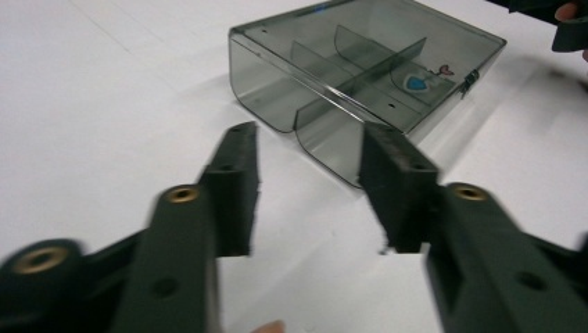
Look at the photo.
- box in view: yep
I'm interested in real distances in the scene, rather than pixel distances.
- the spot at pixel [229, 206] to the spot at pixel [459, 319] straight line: 2 inches
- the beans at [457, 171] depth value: beans not visible
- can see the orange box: nope
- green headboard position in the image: not in view
